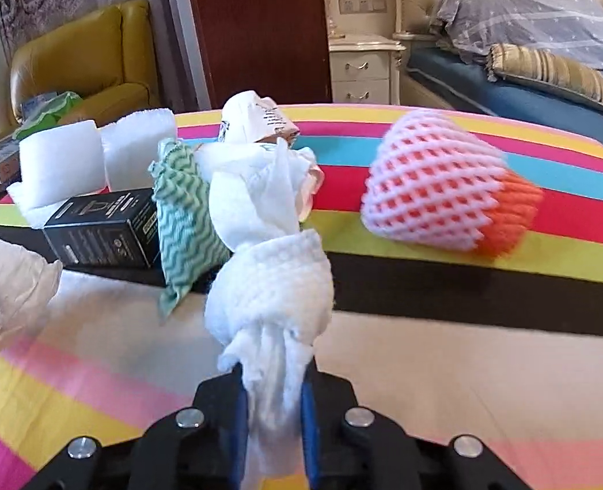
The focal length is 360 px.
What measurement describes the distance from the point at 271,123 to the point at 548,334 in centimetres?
25.5

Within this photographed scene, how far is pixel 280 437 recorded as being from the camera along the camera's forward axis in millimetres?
94

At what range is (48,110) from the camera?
41.88 inches

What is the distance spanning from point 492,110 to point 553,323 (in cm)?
111.8

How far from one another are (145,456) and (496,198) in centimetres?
18.2

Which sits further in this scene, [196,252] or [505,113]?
[505,113]

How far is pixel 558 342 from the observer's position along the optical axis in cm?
14.3

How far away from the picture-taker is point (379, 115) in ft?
1.269

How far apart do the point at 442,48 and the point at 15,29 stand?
2.294 m

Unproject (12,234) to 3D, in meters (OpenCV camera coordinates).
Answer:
(-0.301, -0.015, 0.282)

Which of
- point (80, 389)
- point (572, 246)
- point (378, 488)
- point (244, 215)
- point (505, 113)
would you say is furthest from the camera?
point (505, 113)

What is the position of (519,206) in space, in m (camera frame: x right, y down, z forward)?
(0.115, -0.022, 0.162)

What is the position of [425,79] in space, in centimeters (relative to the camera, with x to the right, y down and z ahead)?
(60.0, -78.6, 149.1)

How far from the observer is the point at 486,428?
11.9cm

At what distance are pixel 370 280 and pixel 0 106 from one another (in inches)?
82.42

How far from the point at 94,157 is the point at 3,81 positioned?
1.993 meters

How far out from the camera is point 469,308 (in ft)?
0.552

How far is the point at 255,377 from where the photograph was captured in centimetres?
9.6

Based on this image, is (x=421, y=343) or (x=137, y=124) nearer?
(x=421, y=343)

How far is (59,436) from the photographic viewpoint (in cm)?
12.6

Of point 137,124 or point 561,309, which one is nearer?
point 561,309

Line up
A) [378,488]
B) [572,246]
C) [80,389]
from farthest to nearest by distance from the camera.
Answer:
[572,246] > [80,389] > [378,488]

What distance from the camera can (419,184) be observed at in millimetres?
167
